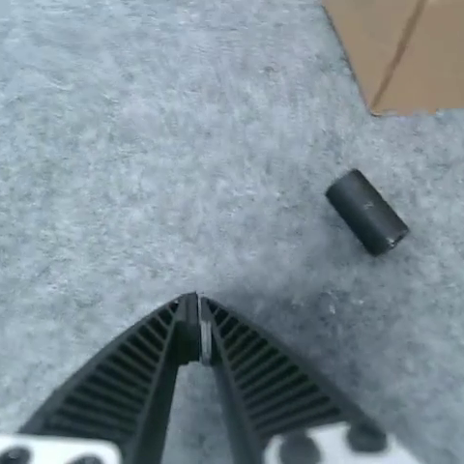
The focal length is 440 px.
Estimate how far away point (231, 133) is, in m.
0.210
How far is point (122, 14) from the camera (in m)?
0.241
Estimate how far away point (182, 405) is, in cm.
15.7
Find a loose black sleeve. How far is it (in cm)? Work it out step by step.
Pixel: (366, 212)
Opposite edges: (337, 179), (394, 246)
Apparent size = sqrt((394 - 337)^2 + (246 - 179)^2) = 88 px
Physical size: about 3.6 cm
Distance = focal length * physical size / apparent size = 440 * 3.6 / 88 = 18.0 cm
